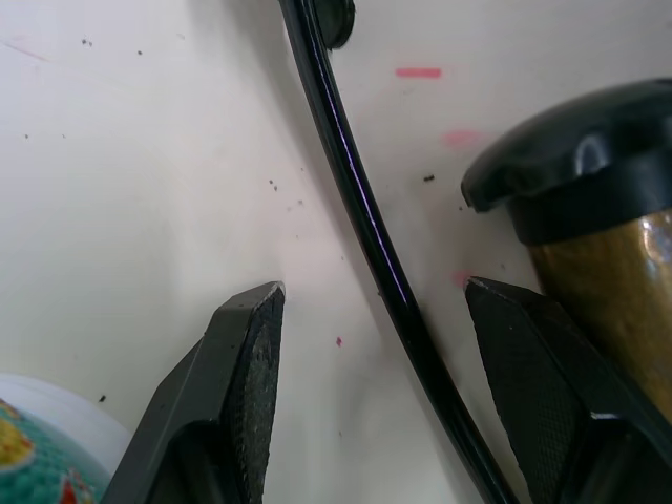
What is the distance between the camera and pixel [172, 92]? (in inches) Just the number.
4.3

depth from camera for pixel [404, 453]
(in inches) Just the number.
4.0

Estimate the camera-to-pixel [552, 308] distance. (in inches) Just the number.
2.9

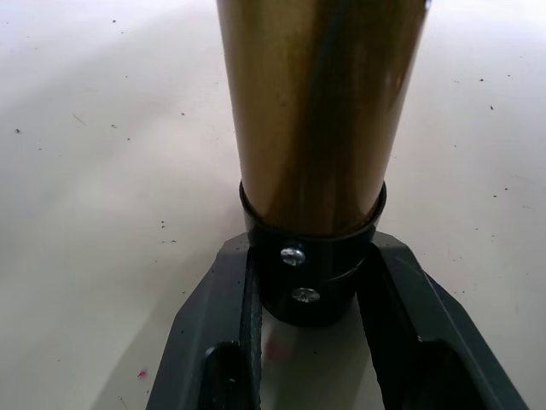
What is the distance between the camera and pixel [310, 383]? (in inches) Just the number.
3.5

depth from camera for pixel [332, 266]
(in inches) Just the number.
2.8

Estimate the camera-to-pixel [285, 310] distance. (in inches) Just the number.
3.4

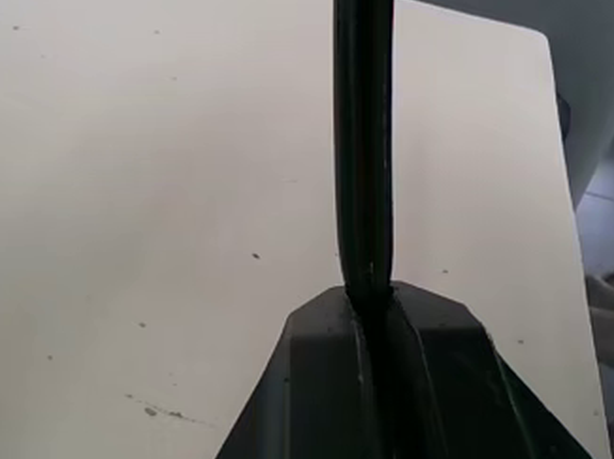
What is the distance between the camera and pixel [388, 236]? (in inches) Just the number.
3.4

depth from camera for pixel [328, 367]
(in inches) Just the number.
2.9

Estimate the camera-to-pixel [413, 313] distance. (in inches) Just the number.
3.3

